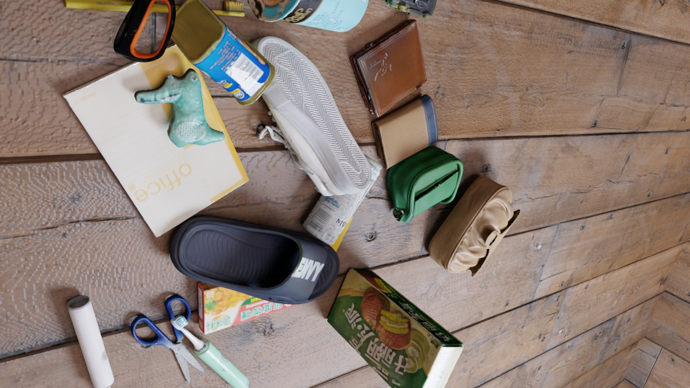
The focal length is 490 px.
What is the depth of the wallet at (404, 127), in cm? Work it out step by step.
Endpoints: (377, 147), (435, 115)
Physical size ≈ 11.1 cm
Size in the image = √((435 - 377)² + (147 - 115)²) = 66 px
Depth = focal length × physical size / size in the image = 490 × 11.1 / 66 = 82.4 cm
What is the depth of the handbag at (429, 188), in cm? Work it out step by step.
Endpoints: (389, 196), (463, 163)
Physical size ≈ 14.2 cm
Size in the image = √((463 - 389)² + (196 - 163)²) = 81 px
Depth = focal length × physical size / size in the image = 490 × 14.2 / 81 = 85.9 cm
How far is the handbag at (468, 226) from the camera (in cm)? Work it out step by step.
Endpoints: (505, 185), (445, 269)
Physical size ≈ 20.8 cm
Size in the image = √((505 - 445)² + (269 - 185)²) = 103 px
Depth = focal length × physical size / size in the image = 490 × 20.8 / 103 = 99.0 cm
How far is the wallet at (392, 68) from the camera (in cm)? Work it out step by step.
Endpoints: (414, 19), (376, 116)
Physical size ≈ 15.8 cm
Size in the image = √((414 - 376)² + (116 - 19)²) = 104 px
Depth = focal length × physical size / size in the image = 490 × 15.8 / 104 = 74.4 cm
